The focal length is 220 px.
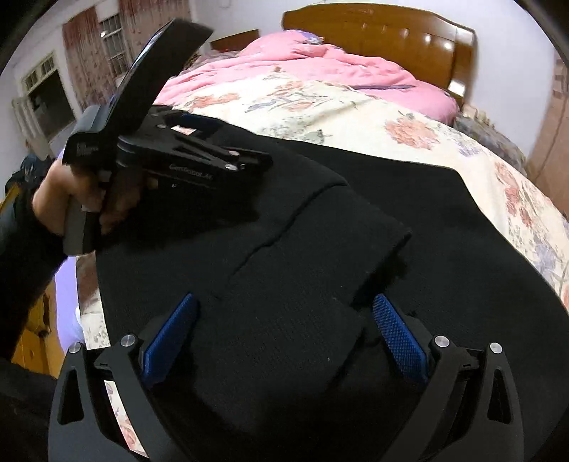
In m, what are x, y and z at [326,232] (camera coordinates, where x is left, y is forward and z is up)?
(-0.023, 0.122, 0.001)

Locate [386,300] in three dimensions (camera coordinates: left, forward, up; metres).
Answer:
(-0.049, 0.095, -0.032)

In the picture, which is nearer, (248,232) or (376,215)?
(376,215)

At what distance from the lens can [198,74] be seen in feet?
3.000

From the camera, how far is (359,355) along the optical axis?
9.0 cm

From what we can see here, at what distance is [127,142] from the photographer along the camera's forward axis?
0.297ft

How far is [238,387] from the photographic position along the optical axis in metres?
0.078

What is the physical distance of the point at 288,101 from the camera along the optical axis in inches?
14.09

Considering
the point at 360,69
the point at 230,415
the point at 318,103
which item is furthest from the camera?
the point at 360,69

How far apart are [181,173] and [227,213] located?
0.045 meters

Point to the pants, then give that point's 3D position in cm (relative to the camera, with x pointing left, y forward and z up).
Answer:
(444, 227), at (-11.3, 12.6, 0.5)

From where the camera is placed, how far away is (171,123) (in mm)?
173

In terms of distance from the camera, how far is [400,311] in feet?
0.282

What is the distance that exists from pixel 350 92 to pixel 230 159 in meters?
0.379

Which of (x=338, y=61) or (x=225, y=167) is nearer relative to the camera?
(x=225, y=167)

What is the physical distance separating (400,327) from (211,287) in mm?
99

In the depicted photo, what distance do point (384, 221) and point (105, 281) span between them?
195mm

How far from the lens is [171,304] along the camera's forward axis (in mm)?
112
